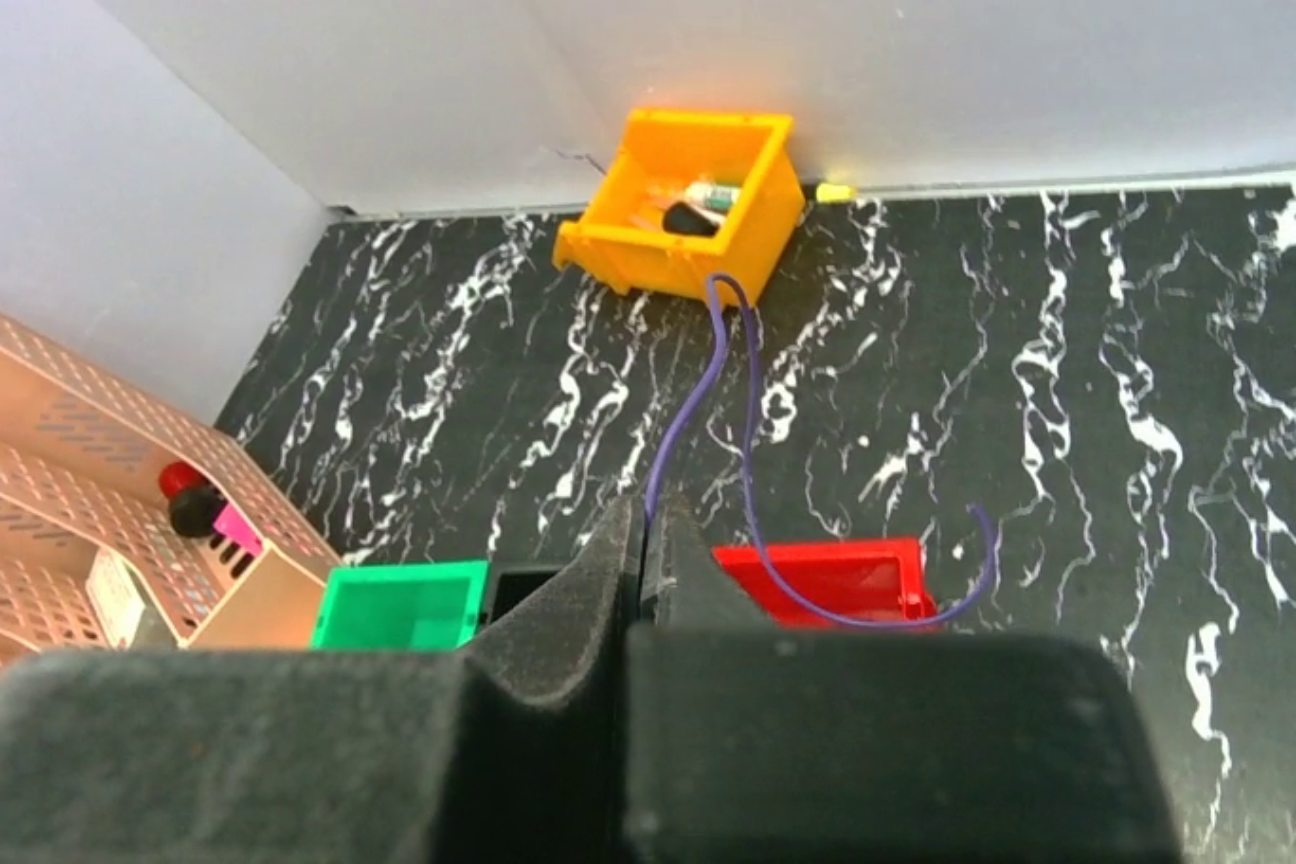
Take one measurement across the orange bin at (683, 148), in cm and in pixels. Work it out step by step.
Actual span: about 13.6 cm
Opposite edges: (675, 295), (683, 111)
Span in the image = sqrt((683 - 675)^2 + (295 - 111)^2) = 184 px
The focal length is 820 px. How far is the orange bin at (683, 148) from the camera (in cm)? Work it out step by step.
Distance from the camera = focal length * actual span / span in the image = 820 * 13.6 / 184 = 60.6 cm
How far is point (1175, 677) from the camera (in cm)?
38.3
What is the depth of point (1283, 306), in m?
0.446
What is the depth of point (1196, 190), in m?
0.501
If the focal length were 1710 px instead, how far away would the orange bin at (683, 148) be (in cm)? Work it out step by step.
Distance from the camera = focal length * actual span / span in the image = 1710 * 13.6 / 184 = 126.4 cm
